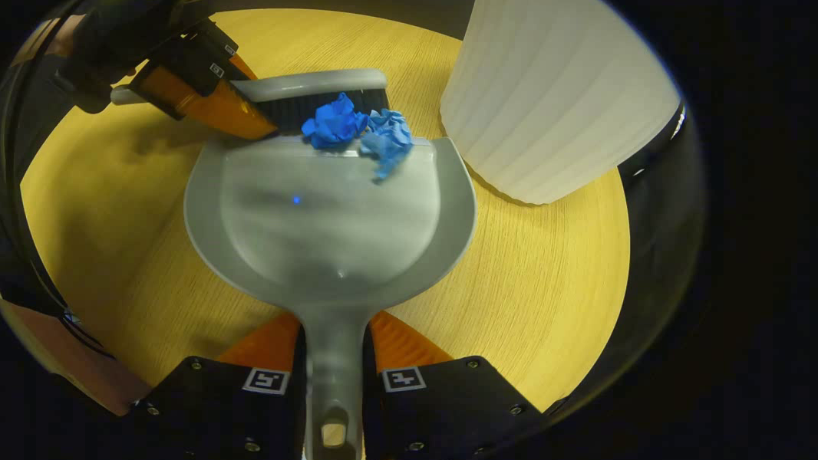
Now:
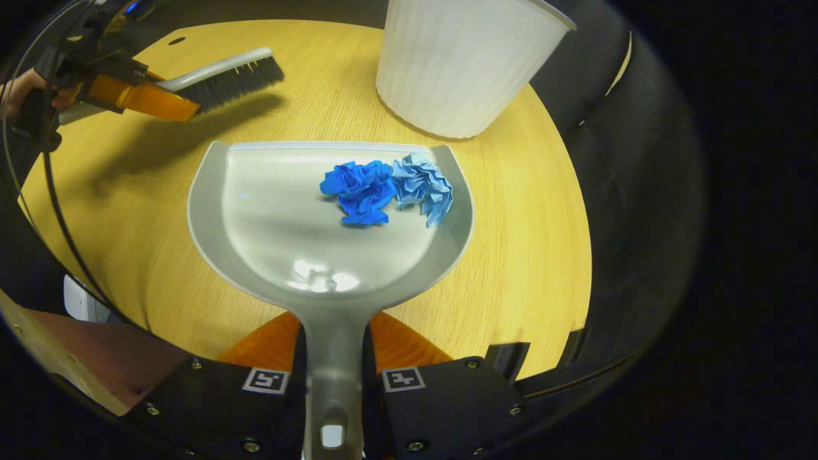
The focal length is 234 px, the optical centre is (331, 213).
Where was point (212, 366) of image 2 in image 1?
on the gripper
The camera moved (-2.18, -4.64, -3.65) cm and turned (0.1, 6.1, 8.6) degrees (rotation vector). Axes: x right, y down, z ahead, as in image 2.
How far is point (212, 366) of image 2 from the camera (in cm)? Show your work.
Same point in image 1: it moves with the camera, so can't triangulate
Depth ≈ 6.0 cm
